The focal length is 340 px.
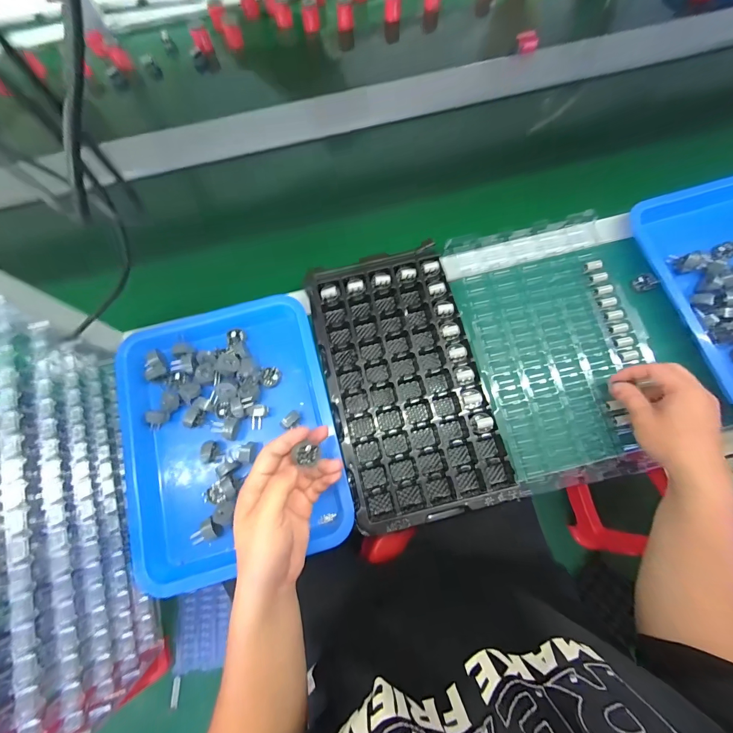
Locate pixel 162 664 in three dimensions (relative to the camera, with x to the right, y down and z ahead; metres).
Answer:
(-0.612, 0.895, 1.010)

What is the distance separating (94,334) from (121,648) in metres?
0.368

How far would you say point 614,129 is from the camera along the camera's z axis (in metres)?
1.278

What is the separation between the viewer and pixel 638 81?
1.116 m

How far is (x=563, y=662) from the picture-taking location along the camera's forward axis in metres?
0.269

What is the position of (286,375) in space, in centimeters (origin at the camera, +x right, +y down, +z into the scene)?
(-11.3, 1.2, 47.7)

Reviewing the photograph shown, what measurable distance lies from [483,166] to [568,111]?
0.392 meters

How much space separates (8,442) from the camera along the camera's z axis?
269mm

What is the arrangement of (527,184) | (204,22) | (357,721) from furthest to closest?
(527,184), (204,22), (357,721)

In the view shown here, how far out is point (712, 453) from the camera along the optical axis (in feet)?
1.141

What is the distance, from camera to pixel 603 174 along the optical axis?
1.424m

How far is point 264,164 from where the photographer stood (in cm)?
109.8

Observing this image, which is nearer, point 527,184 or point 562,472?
point 562,472

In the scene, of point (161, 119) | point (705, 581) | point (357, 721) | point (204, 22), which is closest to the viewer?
point (357, 721)

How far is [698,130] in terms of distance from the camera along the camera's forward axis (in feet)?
3.587

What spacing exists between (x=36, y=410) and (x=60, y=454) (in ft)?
0.154

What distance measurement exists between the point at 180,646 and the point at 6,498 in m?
0.891

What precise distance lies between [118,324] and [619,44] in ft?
5.254

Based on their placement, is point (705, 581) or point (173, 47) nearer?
point (705, 581)

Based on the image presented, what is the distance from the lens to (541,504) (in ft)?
3.591

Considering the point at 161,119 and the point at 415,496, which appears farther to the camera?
the point at 161,119

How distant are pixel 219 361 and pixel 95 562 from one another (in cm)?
24.0

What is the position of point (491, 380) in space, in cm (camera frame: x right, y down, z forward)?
(16.8, 1.8, 45.1)
